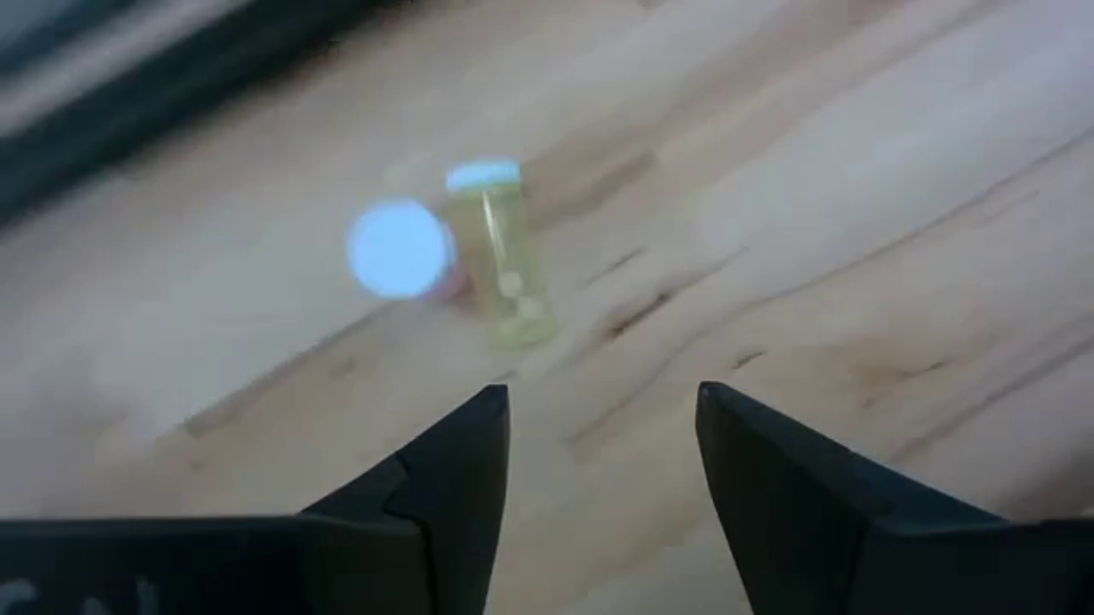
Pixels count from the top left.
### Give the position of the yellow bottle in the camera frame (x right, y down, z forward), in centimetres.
(-2.4, -3.7, 21.0)

